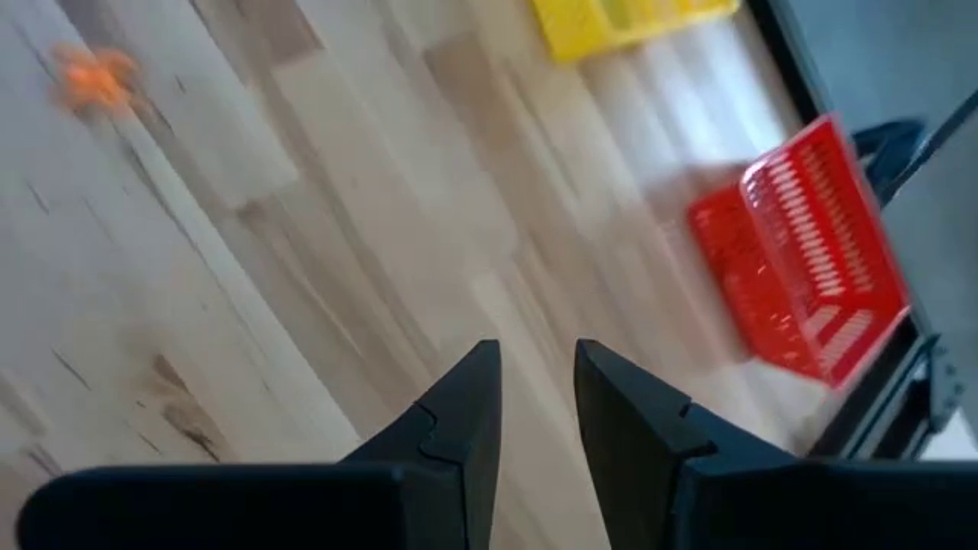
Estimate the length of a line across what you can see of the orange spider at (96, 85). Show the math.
Real span ≈ 2.3 cm
Edge pixels: (96, 105), (98, 50)
Span in pixels = √((98 - 96)² + (105 - 50)²) = 55 px
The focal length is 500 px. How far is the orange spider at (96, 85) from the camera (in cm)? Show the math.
Distance from the camera = focal length · real span / span in pixels = 500 · 2.3 / 55 = 20.9 cm
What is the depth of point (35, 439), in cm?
18.3
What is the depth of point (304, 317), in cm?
22.8
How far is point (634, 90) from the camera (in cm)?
32.9
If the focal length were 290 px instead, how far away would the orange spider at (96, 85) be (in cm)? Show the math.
Distance from the camera = focal length · real span / span in pixels = 290 · 2.3 / 55 = 12.1 cm
